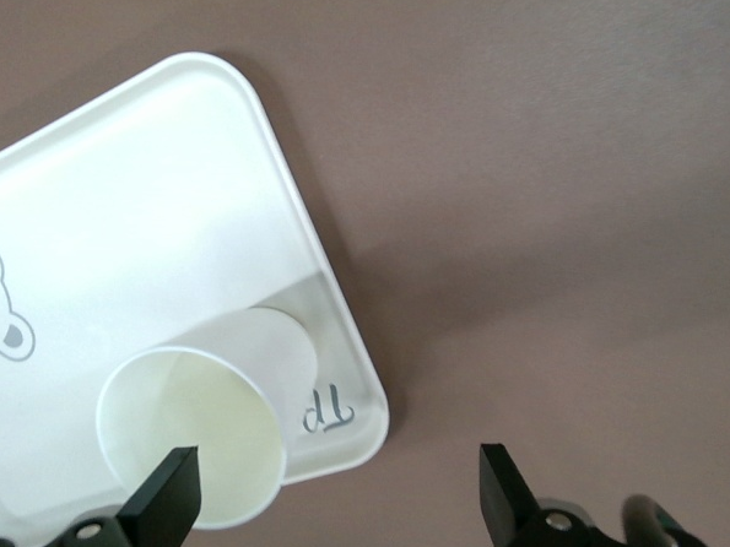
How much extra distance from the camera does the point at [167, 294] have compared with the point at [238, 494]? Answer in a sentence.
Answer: The depth offset of the point at [167, 294] relative to the point at [238, 494] is 2.8 in.
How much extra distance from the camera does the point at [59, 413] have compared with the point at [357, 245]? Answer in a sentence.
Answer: The depth offset of the point at [59, 413] relative to the point at [357, 245] is 2.1 in.
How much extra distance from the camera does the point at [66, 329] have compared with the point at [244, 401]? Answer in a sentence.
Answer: The depth offset of the point at [66, 329] relative to the point at [244, 401] is 1.5 in.
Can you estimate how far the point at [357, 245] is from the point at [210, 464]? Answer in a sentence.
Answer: The vector from the point at [210, 464] to the point at [357, 245] has a length of 4.7 in.
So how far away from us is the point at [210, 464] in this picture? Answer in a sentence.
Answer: The point at [210, 464] lies at roughly 7.9 in from the camera.
